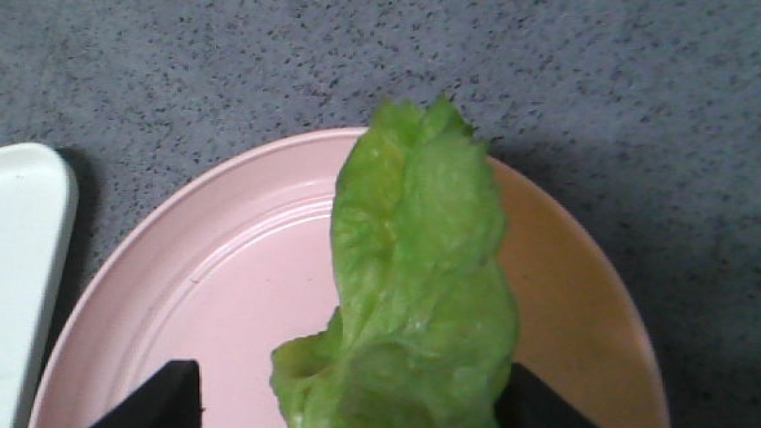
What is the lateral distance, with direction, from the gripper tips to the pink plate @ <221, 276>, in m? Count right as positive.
-0.045

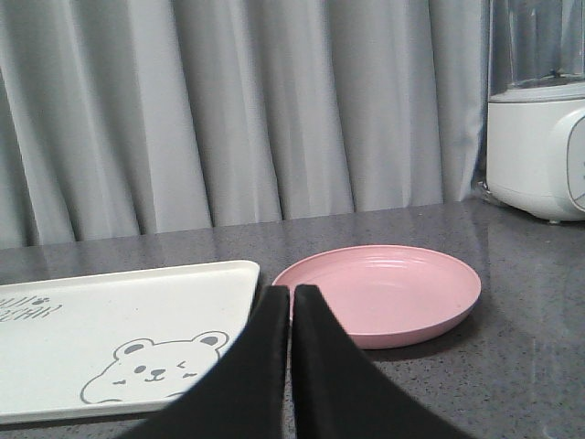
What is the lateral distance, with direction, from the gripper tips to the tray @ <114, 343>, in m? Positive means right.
-0.167

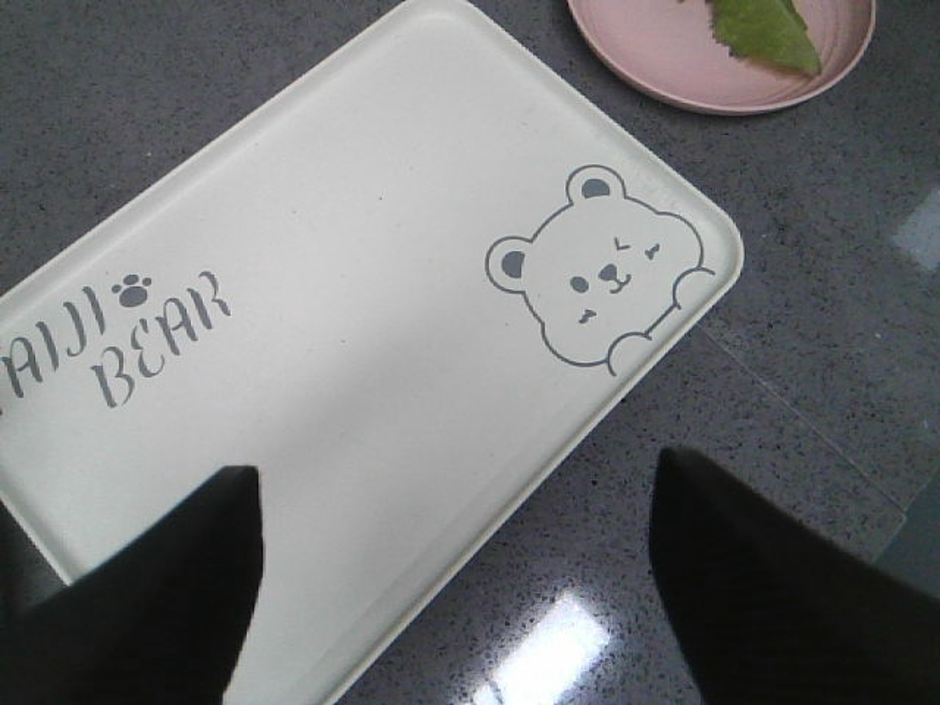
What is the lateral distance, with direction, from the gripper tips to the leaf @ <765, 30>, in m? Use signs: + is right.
+0.203

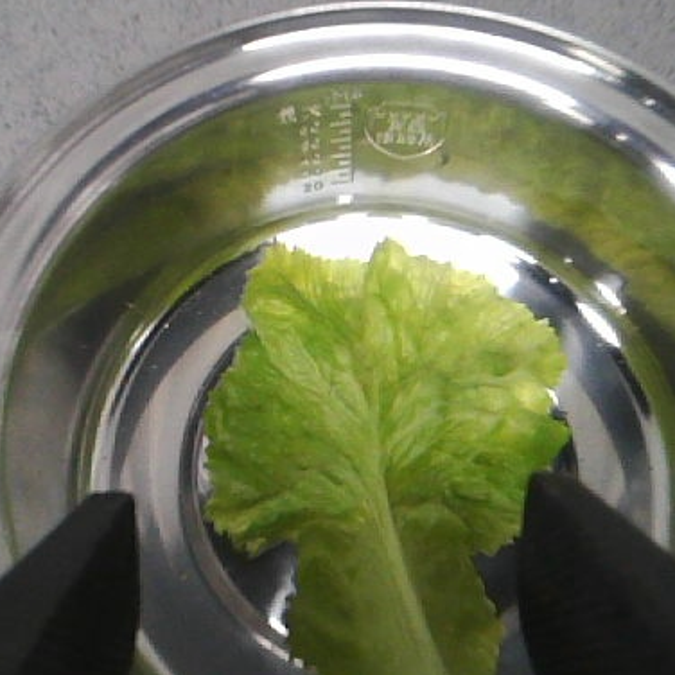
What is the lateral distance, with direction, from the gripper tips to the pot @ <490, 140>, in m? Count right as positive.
+0.057

